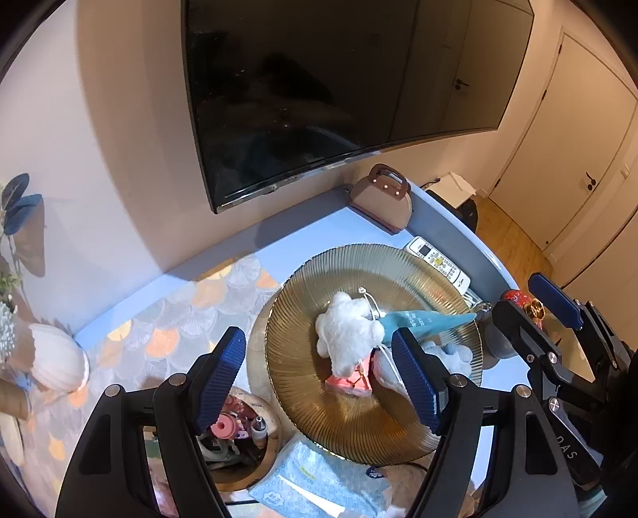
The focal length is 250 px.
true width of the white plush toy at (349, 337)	8.2 centimeters
